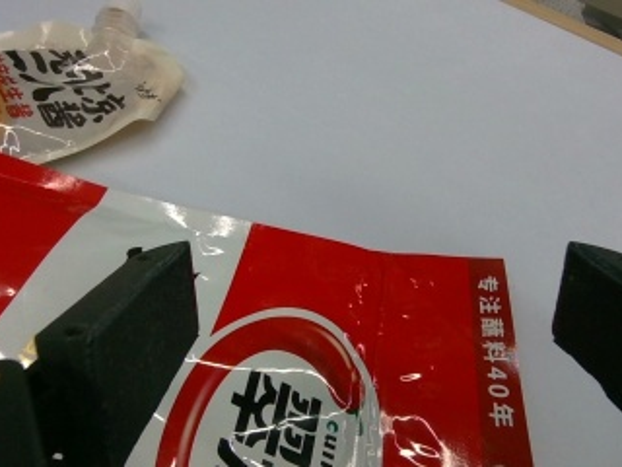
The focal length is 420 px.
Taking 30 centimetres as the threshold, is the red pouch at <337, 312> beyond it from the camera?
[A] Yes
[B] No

B

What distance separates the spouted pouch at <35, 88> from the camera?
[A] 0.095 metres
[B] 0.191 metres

B

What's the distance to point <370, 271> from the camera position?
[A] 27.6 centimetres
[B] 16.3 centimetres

B

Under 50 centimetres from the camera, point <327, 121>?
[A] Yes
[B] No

A

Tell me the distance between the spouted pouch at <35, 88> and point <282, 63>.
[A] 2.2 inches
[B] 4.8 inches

B

